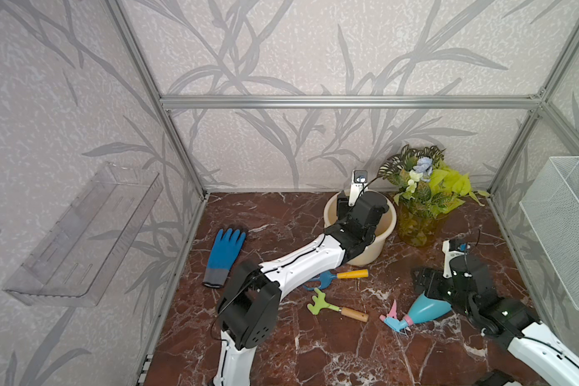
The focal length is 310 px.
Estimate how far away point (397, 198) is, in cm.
92.0
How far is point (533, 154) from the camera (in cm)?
104.1
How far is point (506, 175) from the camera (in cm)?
116.8
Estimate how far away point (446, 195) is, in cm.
91.8
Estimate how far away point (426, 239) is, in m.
1.063
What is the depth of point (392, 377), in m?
0.800
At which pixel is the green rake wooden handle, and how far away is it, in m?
(320, 302), 0.929 m
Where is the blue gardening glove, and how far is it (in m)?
(225, 249), 1.045 m
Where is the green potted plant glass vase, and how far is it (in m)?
(428, 189), 0.938 m
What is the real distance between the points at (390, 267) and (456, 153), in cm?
50.8
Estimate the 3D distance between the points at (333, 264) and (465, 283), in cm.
25.8
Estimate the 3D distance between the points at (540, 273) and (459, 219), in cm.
30.6
